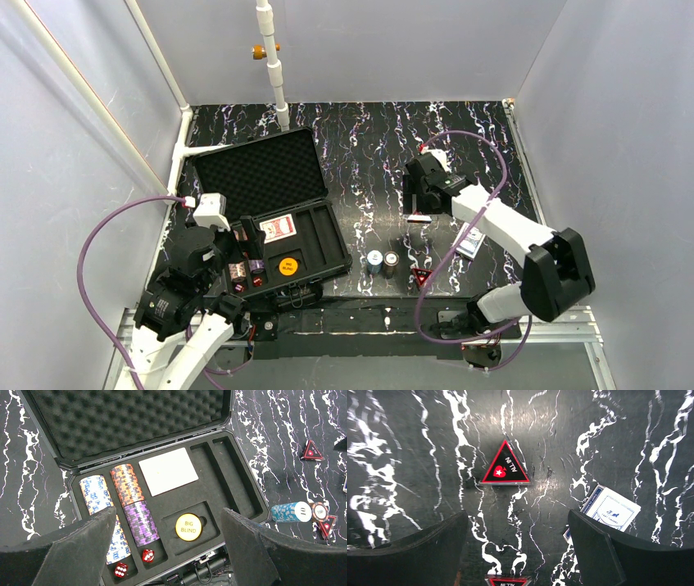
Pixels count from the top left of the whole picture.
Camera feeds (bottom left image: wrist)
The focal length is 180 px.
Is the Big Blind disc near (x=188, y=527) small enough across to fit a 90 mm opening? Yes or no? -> yes
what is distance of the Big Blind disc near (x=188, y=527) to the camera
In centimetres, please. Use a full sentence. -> The Big Blind disc near (x=188, y=527) sits 32.3 cm from the camera.
